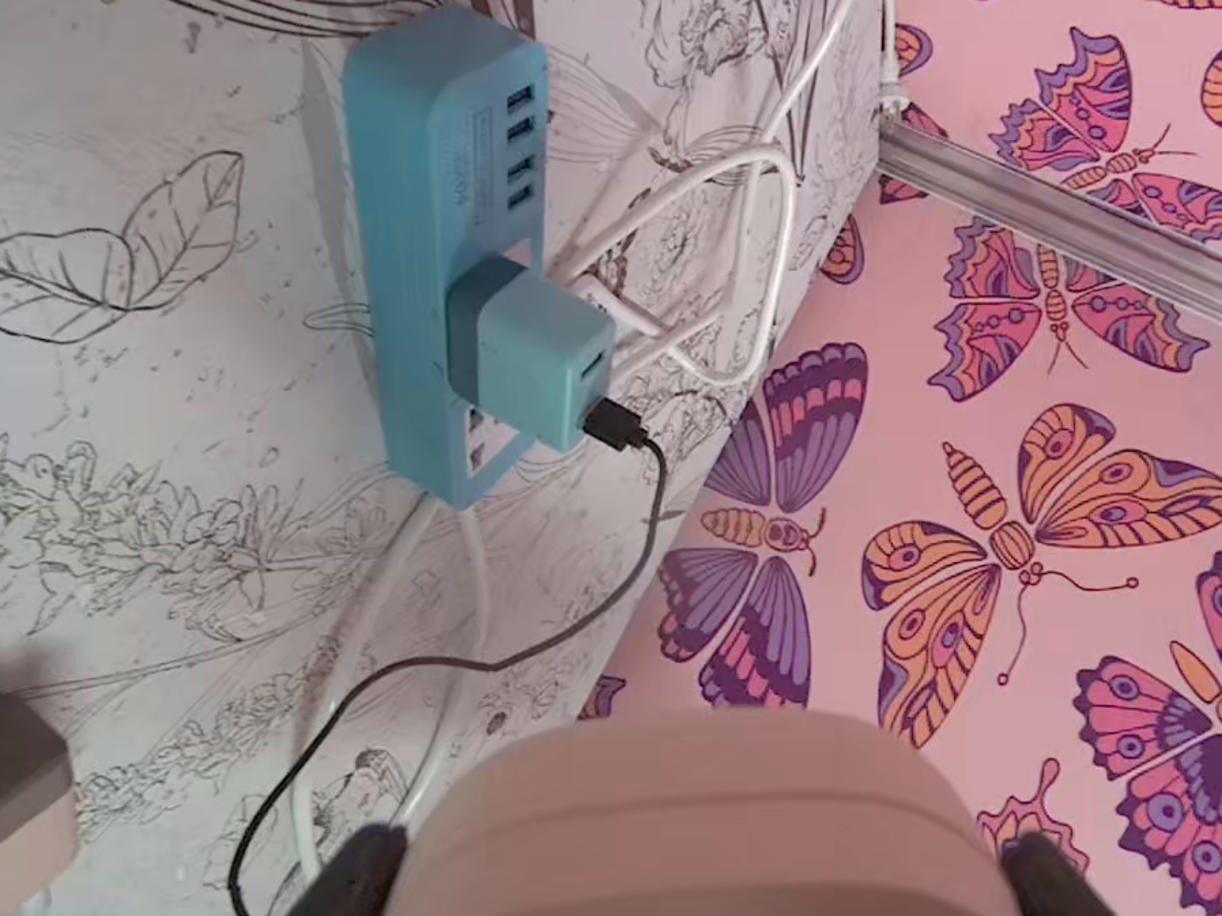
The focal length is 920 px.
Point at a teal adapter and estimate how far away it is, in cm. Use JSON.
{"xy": [489, 349], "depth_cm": 26.9}
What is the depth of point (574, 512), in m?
0.517
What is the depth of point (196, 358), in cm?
23.7
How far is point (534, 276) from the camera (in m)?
0.273
